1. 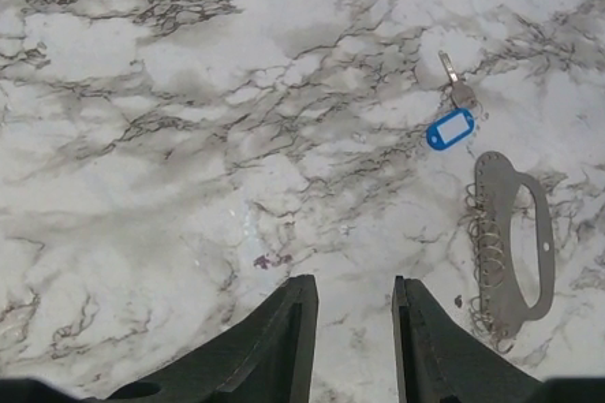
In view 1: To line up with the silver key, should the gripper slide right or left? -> right
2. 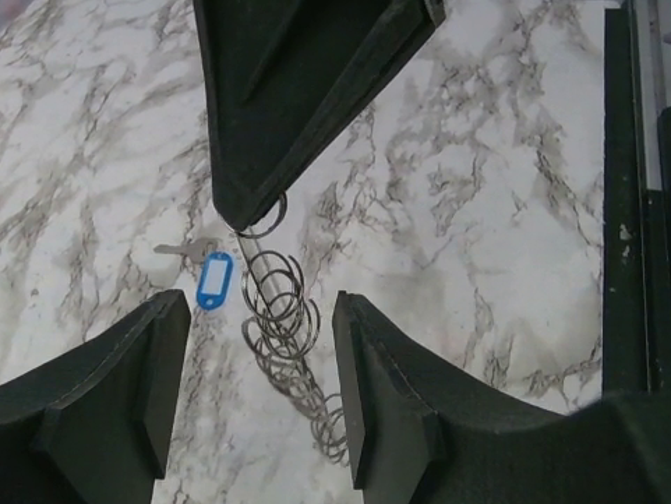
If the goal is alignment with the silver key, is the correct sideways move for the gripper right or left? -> left
